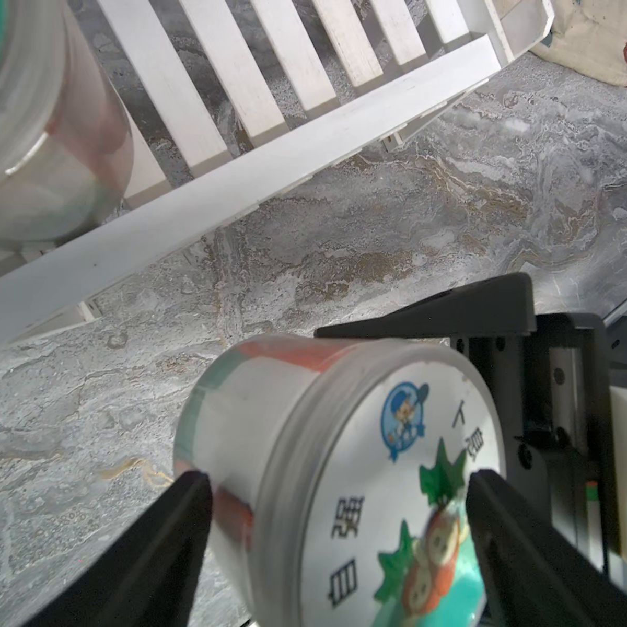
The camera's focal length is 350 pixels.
Operator: From the wrist camera view, how far is the seed container located at (368, 466) from the fingertips? Use centimeters. Leave out the unit.
Robot: 1.6
